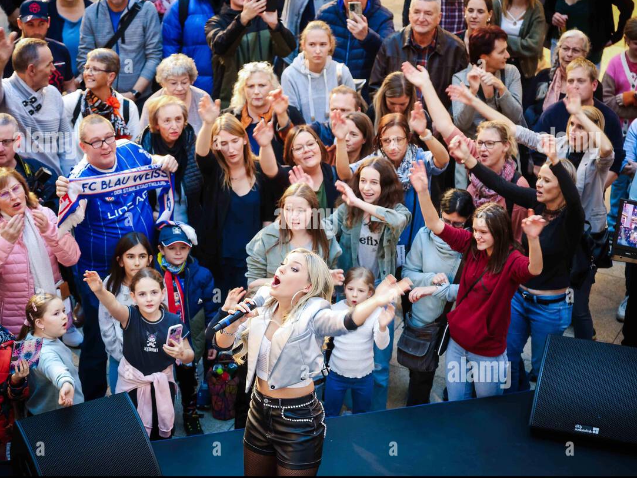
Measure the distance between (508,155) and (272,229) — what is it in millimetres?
1667

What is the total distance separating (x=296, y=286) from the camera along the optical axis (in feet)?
14.5

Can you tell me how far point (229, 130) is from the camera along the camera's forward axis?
6.06m

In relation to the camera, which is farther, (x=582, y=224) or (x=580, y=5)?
(x=580, y=5)

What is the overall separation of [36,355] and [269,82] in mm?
2533

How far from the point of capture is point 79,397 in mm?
5357

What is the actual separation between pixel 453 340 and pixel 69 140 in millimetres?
2995

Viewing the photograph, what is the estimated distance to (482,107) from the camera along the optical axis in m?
6.55

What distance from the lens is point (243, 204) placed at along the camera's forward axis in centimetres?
616

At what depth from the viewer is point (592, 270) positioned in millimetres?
6200

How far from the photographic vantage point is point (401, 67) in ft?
23.7

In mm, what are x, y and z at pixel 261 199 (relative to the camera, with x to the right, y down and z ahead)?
(-353, -245, 6229)

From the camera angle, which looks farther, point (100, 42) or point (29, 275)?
point (100, 42)

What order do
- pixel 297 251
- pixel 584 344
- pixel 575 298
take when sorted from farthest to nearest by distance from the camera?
pixel 575 298, pixel 584 344, pixel 297 251

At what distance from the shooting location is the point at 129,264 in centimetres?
565

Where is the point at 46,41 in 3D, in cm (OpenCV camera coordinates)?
(-198, -143, 731)

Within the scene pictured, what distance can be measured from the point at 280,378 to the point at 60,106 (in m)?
3.37

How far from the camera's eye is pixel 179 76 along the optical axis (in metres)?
6.90

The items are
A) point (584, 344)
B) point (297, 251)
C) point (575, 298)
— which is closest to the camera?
point (297, 251)

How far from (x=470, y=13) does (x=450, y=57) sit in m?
0.60

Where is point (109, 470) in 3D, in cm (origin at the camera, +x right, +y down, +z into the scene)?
(-92, 102, 445)

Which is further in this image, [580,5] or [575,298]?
[580,5]

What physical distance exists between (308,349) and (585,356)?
1653 mm
